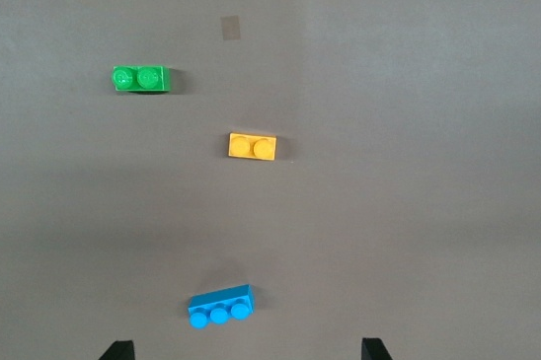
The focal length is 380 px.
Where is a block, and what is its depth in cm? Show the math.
Location: (217, 306)
Edges: (189, 314), (253, 299)
Size in the image = sqrt((253 - 189)^2 + (314 - 299)^2) = 66 px
Real size: about 9.9 cm
Distance from the camera = focal length * real size / size in the image = 380 * 9.9 / 66 = 57.0 cm
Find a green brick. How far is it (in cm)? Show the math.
Location: (127, 78)
Edges: (112, 78), (169, 78)
Size in the image = 169 - 112 = 57 px
Real size: about 7.0 cm
Distance from the camera = focal length * real size / size in the image = 380 * 7.0 / 57 = 46.7 cm
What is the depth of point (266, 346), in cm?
64.2
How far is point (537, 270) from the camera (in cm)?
61.8
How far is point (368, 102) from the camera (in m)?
0.54
